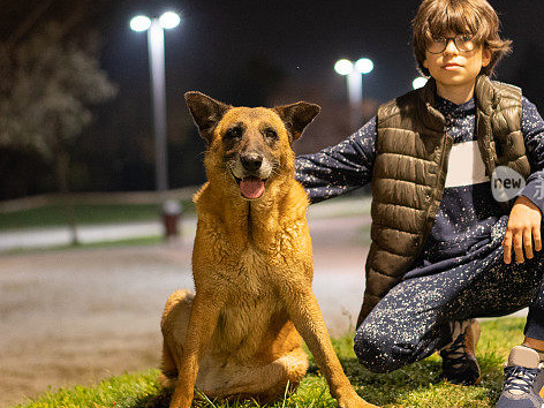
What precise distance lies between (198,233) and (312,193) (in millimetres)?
551

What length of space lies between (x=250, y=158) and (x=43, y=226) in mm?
16346

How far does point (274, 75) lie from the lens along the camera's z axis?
45.0 feet

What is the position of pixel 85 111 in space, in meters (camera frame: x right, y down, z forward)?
(-4.74, -2.37, 19.56)

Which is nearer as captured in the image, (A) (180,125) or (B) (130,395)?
(B) (130,395)

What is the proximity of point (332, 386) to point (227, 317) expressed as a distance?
1.45ft

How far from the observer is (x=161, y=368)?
118 inches

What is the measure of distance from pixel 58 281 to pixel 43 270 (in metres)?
1.20

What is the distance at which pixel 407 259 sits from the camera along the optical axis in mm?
3053

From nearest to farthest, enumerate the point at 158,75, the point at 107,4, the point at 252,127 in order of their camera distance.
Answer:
1. the point at 252,127
2. the point at 158,75
3. the point at 107,4

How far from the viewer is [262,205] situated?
2.54m

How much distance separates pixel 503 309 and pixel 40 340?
4235 mm

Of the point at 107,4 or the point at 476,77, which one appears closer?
the point at 476,77

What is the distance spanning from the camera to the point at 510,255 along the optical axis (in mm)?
2642

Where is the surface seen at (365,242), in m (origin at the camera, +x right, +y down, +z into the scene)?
(1.26, 0.52, 10.24)

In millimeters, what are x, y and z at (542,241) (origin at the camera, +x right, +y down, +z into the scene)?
(1000, 139, 2823)

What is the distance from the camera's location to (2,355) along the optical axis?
578 cm

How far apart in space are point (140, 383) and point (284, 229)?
158 centimetres

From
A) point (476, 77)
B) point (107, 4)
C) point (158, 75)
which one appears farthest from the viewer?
point (107, 4)

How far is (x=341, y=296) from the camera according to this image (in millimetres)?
6714

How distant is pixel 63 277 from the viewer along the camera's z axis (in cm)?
939

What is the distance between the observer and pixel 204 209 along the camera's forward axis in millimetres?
2629

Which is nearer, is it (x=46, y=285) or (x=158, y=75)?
(x=46, y=285)
